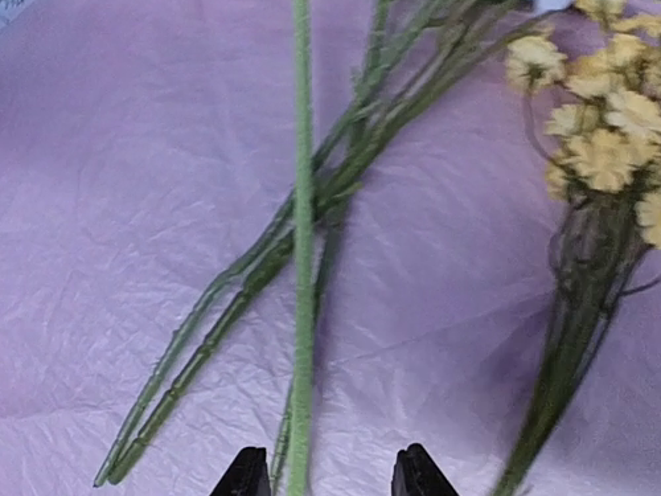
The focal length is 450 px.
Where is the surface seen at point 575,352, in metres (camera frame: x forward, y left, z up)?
(0.145, -0.089, -0.038)

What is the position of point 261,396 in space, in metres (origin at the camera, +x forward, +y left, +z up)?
(0.172, 0.028, -0.059)

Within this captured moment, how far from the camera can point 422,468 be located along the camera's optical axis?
0.261 feet

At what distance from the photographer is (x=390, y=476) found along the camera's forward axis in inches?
6.19

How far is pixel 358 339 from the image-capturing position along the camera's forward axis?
16.7 centimetres

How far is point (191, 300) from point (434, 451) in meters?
0.116

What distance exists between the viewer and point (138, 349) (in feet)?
0.607

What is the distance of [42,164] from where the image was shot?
21.2cm

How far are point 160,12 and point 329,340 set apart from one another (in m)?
0.191

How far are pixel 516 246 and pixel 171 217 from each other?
145mm

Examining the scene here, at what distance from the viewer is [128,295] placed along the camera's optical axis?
7.47 inches

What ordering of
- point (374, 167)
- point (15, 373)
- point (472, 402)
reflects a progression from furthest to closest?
point (15, 373), point (374, 167), point (472, 402)

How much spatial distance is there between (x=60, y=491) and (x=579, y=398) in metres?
0.249

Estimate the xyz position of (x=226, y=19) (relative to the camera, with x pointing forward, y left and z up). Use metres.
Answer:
(0.201, 0.052, 0.114)

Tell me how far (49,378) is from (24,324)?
3.4 centimetres

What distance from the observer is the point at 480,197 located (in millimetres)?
166

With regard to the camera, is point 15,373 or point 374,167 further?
point 15,373

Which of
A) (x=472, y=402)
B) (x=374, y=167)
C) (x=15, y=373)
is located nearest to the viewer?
(x=472, y=402)

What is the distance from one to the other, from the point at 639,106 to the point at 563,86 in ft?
0.158

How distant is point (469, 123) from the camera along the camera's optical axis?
17.1cm

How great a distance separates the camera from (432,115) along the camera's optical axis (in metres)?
0.174

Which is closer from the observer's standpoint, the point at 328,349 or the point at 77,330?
the point at 328,349

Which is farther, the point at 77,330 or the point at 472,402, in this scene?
the point at 77,330
